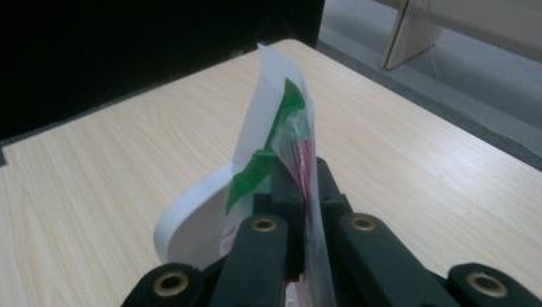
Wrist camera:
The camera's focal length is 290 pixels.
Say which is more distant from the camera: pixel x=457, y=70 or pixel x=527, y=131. Farther: pixel x=457, y=70
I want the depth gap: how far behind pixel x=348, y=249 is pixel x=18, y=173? That's about 29.2 cm.
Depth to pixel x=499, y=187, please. Pixel x=499, y=187 sits about 37.0 cm away.
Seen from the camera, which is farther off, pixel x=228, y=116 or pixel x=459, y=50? pixel x=459, y=50
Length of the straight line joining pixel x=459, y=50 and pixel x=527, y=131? Close to 78.0 cm.
